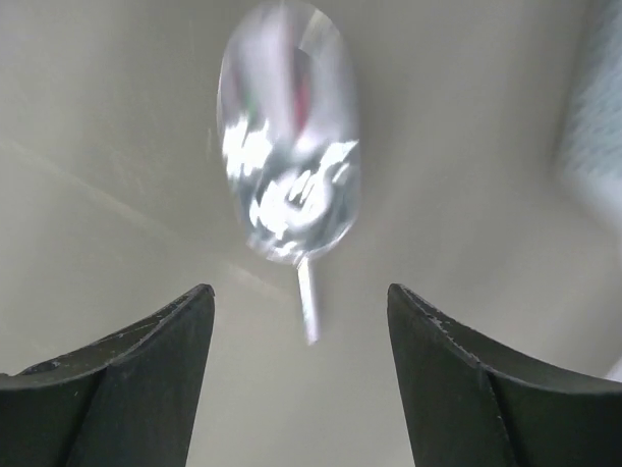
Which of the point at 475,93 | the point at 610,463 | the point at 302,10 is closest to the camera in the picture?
the point at 610,463

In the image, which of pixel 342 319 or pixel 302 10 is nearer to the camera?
pixel 302 10

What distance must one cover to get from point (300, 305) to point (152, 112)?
142mm

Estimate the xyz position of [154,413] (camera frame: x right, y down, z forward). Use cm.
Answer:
(-3.5, 4.1, 8.9)

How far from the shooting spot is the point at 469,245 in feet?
0.849

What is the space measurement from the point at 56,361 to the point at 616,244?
326 mm

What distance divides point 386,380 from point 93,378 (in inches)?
9.75

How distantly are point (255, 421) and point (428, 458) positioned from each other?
207 millimetres

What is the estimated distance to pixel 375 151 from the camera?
0.765 feet

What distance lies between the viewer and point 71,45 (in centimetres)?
19.9

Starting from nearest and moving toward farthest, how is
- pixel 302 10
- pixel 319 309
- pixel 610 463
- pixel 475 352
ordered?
pixel 610 463 → pixel 475 352 → pixel 302 10 → pixel 319 309

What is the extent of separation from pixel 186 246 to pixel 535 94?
0.225 metres

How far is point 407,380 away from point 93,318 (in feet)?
0.668

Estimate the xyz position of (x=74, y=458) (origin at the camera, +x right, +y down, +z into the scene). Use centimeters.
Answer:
(-3.8, 3.6, 6.2)

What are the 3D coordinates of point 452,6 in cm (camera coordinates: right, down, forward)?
(7.6, -12.2, 21.5)

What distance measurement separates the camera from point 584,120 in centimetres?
22.6

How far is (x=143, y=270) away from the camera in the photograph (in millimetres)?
237

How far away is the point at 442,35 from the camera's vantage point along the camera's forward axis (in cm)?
21.9

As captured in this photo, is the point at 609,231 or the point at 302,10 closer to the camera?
the point at 302,10

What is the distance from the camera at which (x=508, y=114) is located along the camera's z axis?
0.236m

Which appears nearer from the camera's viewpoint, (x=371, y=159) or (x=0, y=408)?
(x=0, y=408)

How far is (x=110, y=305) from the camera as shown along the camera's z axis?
24.1cm

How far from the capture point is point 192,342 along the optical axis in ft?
0.382
